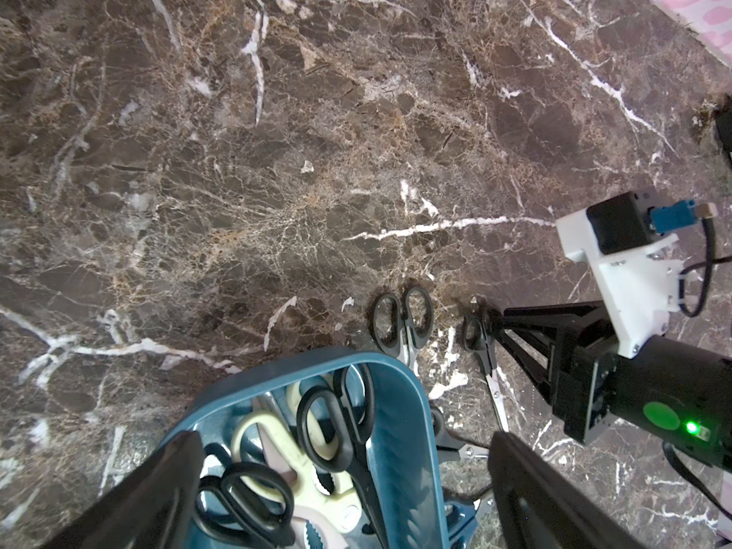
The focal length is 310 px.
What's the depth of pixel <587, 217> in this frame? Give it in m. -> 0.209
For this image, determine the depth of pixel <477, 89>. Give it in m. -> 0.292
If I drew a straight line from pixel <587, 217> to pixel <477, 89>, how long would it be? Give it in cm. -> 15.5
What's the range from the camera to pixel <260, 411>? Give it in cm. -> 19.8
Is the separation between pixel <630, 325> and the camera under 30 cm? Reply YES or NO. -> YES
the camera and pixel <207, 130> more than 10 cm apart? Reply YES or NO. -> YES
